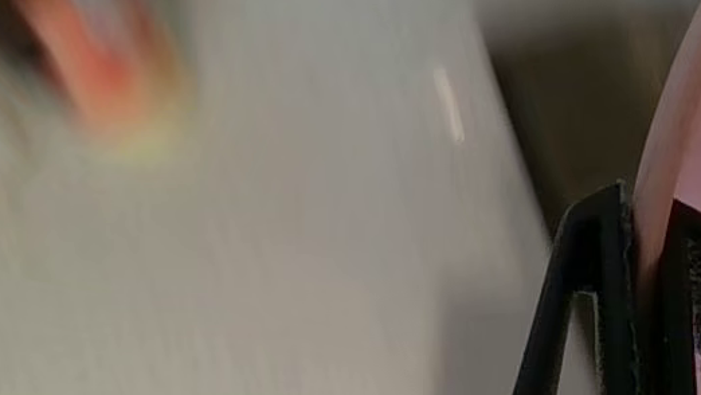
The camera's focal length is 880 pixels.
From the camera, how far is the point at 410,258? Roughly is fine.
0.34 metres
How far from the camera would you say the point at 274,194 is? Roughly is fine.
0.37 metres
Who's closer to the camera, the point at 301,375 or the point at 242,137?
the point at 301,375
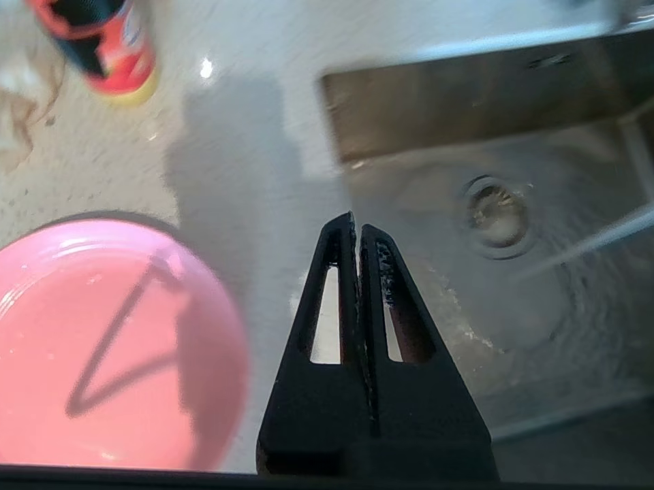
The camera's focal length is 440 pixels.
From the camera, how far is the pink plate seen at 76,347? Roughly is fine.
0.30 metres
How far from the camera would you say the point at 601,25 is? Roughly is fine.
0.44 metres
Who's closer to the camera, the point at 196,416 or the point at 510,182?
the point at 196,416
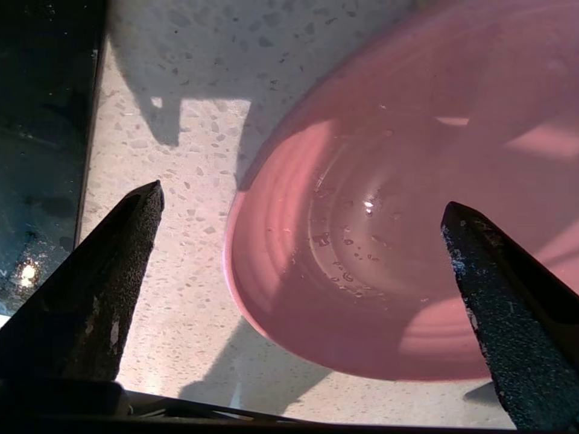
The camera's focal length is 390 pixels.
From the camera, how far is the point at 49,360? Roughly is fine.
0.06 metres
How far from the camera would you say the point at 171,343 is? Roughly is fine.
0.22 metres
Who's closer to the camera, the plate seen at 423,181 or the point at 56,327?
the point at 56,327
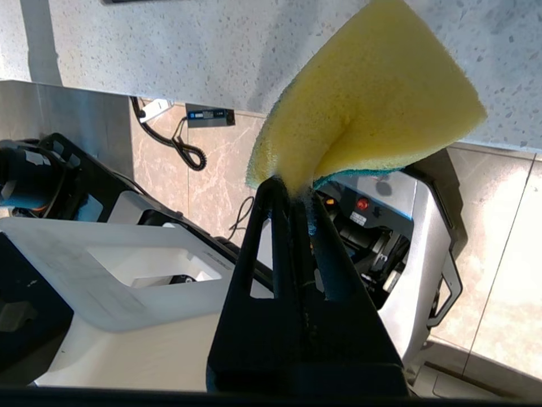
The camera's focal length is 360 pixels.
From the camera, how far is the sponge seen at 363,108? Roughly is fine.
0.13 metres
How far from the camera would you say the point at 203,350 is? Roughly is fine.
0.30 metres
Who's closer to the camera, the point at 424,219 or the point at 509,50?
the point at 509,50
